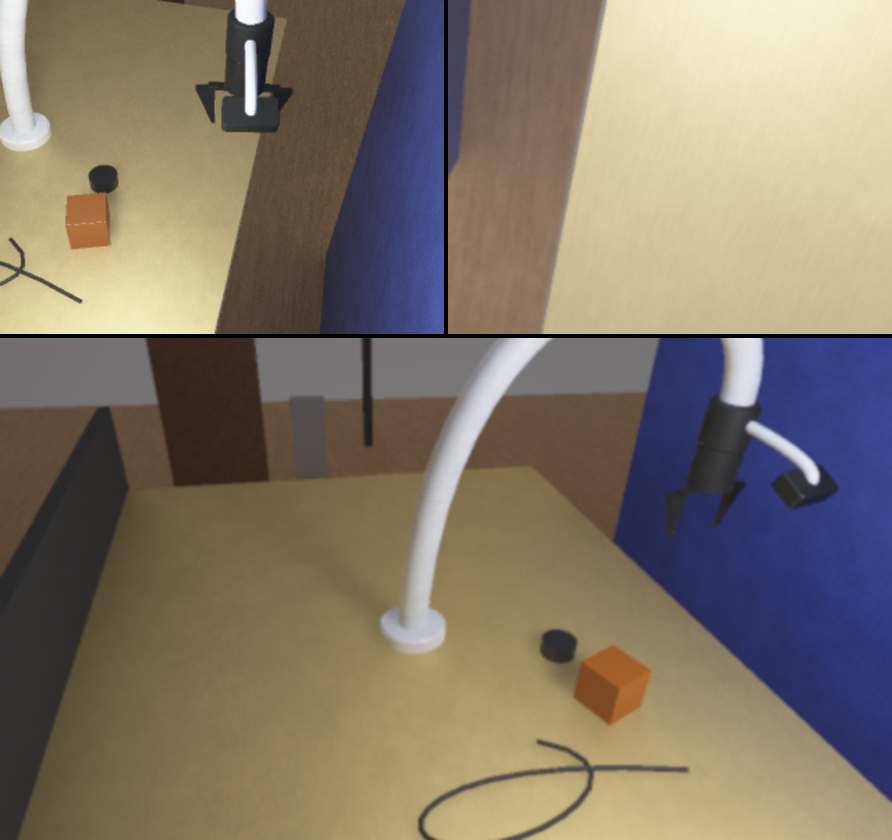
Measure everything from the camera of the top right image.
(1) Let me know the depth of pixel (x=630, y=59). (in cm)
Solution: Around 24.8 centimetres.
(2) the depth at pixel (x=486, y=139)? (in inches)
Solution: It's 50.9 inches away.
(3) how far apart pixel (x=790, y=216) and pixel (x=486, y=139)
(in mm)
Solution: 1116 millimetres
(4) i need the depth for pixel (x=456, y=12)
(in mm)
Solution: 1040 millimetres, roughly.
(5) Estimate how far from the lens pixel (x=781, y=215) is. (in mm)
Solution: Close to 293 millimetres.
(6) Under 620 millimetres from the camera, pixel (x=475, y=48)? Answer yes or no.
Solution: no
